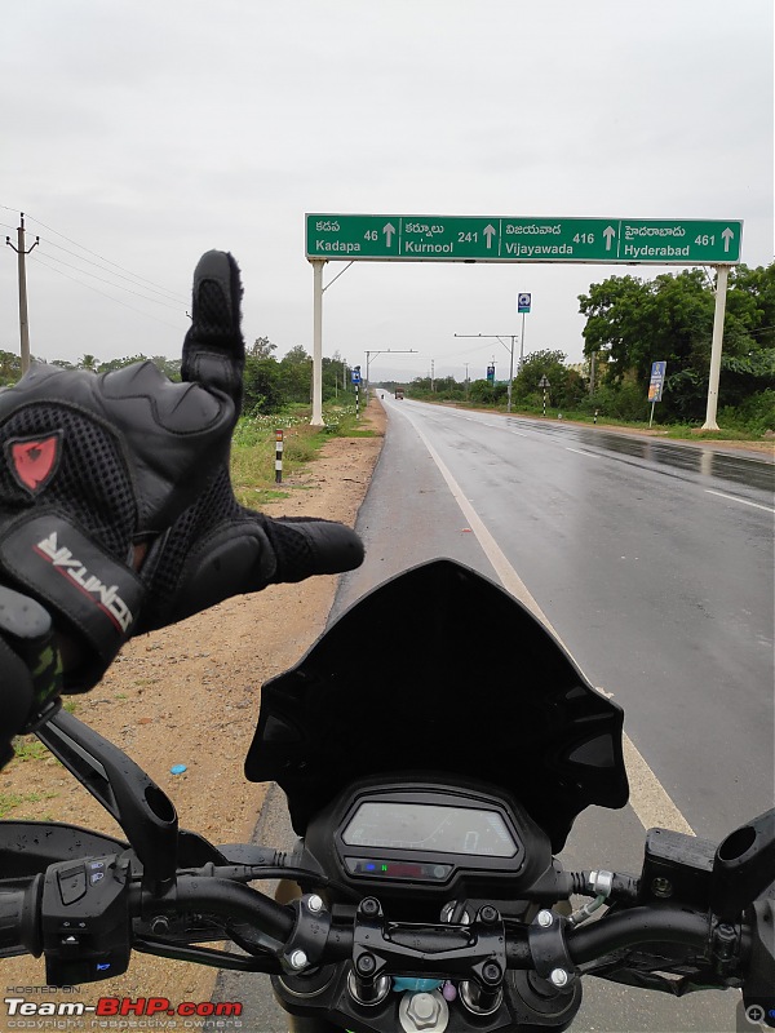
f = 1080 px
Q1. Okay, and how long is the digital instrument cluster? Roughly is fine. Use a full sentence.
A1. The span of the digital instrument cluster along its longest direction is 17 cm.

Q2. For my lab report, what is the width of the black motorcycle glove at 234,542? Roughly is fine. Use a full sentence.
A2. Edge to edge, the black motorcycle glove at 234,542 spans 10 cm.

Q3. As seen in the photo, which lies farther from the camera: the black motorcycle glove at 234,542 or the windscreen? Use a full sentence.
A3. Between the windscreen and the black motorcycle glove at 234,542, the one that lies farther from the camera is the windscreen.

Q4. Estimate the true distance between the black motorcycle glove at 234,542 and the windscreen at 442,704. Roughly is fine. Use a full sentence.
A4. The distance separating the black motorcycle glove at 234,542 and the windscreen at 442,704 is roughly 26 cm.

